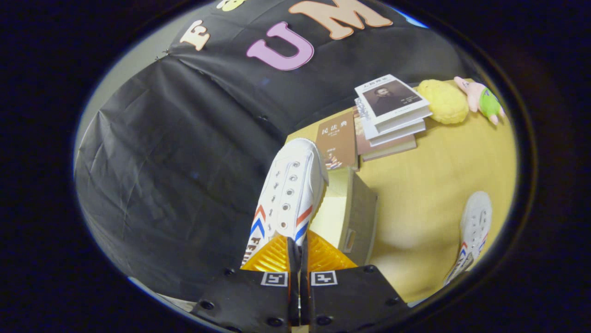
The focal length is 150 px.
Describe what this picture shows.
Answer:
A gripper is seen over a wooden table holding white shoes, an open box, books and soft toys, with a black cloth and colorful letters behind.
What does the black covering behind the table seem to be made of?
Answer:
Black fabric
Depth to the open storage box at (x=357, y=217), please. Report lengths in centimetres.
Answer:
About 21.8 cm.
Depth estimate for the spot at (x=325, y=253), please. Report lengths in centimetres.
Answer:
About 9.5 cm.
dist the open storage box at (x=357, y=217) to the spot at (x=205, y=105)? Report lengths in centimetres.
Answer:
About 104.1 cm.
How far does the camera sit from the brown book at (x=337, y=141)? Report lengths in centimetres.
Answer:
About 49.6 cm.
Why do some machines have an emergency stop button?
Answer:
It lets someone shut the machine down quickly if something goes wrong.
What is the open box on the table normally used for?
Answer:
It is used for holding and storing small items.
